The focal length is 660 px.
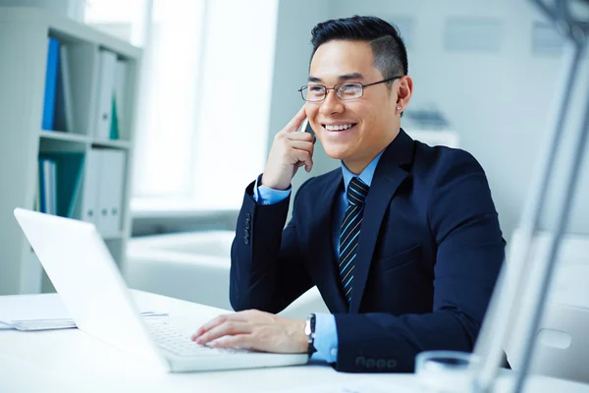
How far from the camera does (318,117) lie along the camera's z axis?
1715 mm

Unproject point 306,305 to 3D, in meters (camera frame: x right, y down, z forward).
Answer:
(0.05, 0.46, 2.80)

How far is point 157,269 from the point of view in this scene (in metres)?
3.18

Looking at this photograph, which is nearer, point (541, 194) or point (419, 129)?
point (541, 194)

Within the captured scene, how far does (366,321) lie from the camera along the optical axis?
1.09 metres

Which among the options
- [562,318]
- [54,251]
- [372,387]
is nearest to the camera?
[372,387]

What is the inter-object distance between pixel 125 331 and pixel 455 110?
527 centimetres

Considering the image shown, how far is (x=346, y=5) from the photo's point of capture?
6.33 m

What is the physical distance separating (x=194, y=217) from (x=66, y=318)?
3.30 meters

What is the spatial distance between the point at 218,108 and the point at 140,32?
1208 mm

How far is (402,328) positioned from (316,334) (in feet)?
0.47

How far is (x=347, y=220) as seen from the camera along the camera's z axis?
1.61 meters

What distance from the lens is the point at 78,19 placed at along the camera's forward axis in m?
3.17

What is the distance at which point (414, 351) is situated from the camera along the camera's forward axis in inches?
41.6

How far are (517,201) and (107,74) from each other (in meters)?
4.08

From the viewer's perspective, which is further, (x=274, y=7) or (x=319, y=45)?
(x=274, y=7)

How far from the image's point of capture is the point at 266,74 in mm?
5082

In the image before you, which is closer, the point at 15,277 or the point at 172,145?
the point at 15,277

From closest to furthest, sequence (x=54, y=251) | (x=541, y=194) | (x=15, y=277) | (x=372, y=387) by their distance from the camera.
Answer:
1. (x=541, y=194)
2. (x=372, y=387)
3. (x=54, y=251)
4. (x=15, y=277)

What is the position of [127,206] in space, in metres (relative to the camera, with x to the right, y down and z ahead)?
(-0.77, 0.05, 3.03)

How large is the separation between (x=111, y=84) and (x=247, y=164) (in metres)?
2.30

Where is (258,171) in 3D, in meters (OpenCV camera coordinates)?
(-0.27, -0.19, 5.07)

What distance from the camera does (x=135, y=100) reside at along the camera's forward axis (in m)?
3.00
